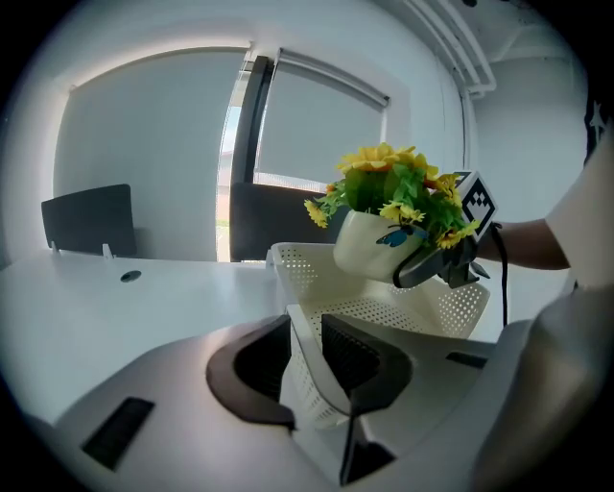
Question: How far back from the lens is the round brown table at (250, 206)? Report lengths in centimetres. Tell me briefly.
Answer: I'd need a view that shows the round brown table, and this one doesn't.

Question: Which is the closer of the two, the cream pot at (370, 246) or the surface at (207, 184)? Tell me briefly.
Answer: That would be the cream pot at (370, 246).

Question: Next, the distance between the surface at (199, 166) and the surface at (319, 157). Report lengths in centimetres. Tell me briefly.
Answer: The distance is about 54.0 centimetres.

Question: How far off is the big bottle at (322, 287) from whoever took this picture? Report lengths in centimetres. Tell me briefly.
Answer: I can't find the big bottle in this picture.

